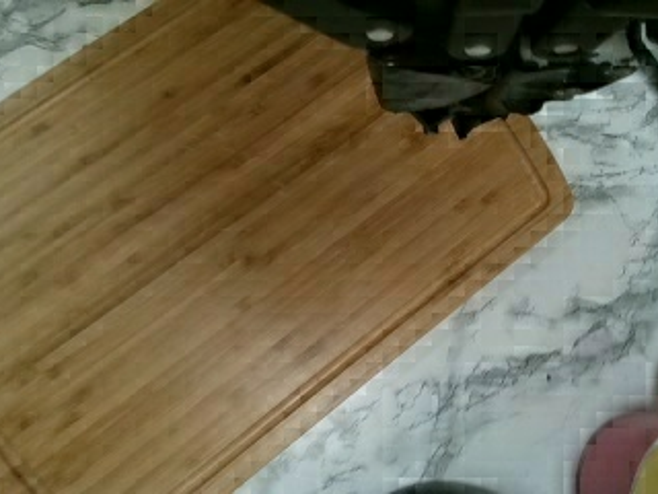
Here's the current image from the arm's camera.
Estimate the distance from the camera to the point at (200, 350). Round it. Don't use digits. Forty centimetres
How far does the camera sit from the point at (406, 433)? Round it. Don't use digits. Forty-one centimetres
How far is the point at (465, 231) away from the point at (122, 44)? Round it. Don't use digits. Twenty-seven centimetres
How far into the scene is the point at (465, 231), counting from the camera? Round it. Don't use digits. Forty-three centimetres
How far is the point at (93, 239) from where the picture was taken? Round it. Don't use digits. Forty-one centimetres
Along the viewing direction, how far away is the point at (118, 369)? Round it. Don't use digits. Forty centimetres
